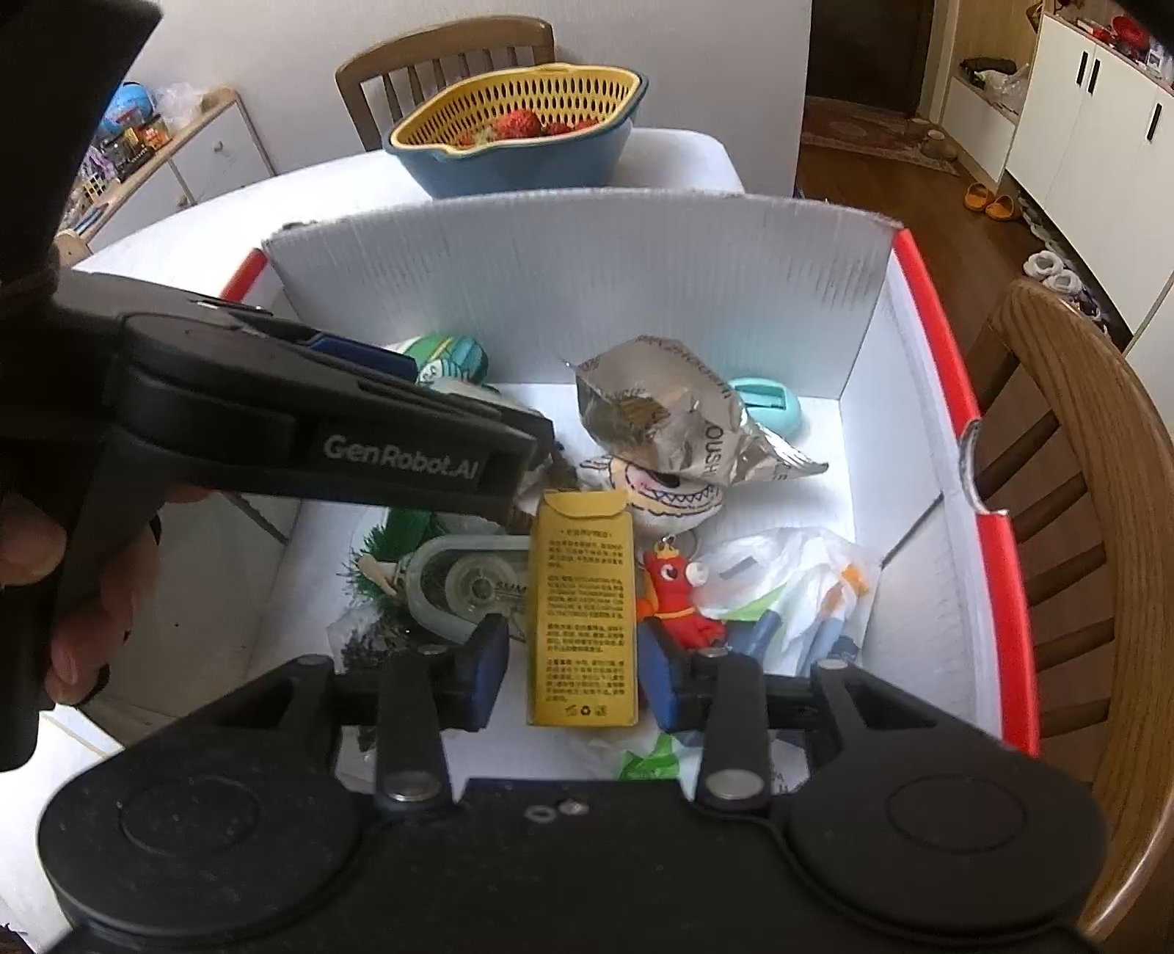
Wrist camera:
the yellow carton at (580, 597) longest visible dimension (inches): 2.9
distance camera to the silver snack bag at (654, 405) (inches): 7.2
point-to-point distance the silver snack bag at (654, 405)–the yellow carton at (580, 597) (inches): 2.7
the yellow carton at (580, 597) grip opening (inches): 1.3
